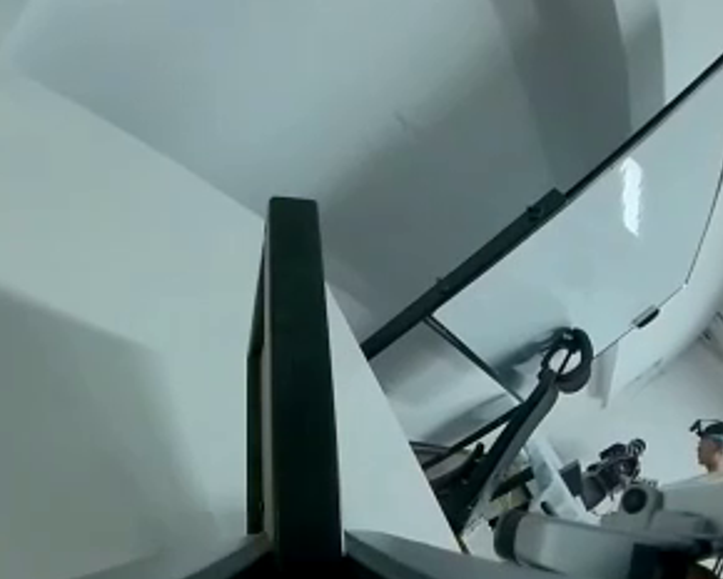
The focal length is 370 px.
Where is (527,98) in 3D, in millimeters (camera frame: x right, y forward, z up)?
(387, 832, 443)

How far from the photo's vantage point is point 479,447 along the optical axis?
114.5 centimetres

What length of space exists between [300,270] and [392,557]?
8.3 cm

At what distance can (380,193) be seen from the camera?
845mm

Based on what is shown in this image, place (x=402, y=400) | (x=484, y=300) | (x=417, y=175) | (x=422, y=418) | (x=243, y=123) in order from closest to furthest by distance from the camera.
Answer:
(x=243, y=123)
(x=484, y=300)
(x=417, y=175)
(x=402, y=400)
(x=422, y=418)

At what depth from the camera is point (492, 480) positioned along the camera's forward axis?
948 millimetres

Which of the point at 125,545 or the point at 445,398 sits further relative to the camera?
the point at 445,398

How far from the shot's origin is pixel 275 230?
118mm

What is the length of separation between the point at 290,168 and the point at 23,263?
1.949ft

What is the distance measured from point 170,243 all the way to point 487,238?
0.986 m

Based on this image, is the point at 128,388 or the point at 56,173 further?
the point at 56,173

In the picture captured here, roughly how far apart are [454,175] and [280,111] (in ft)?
1.488

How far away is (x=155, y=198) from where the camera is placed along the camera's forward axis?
333mm

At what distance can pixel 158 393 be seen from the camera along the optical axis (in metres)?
0.181

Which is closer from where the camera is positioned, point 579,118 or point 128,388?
point 128,388

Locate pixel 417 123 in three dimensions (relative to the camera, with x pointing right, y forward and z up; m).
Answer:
(0.119, 0.766, 0.340)

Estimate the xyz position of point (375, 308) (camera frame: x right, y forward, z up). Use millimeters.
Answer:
(42, 1119, -54)

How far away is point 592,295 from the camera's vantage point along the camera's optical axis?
3.312 ft

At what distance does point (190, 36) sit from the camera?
0.482m

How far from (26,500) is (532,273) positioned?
83.3 cm

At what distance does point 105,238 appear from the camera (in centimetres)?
23.3

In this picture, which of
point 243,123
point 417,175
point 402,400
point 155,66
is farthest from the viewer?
point 402,400

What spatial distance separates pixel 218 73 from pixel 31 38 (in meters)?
0.292
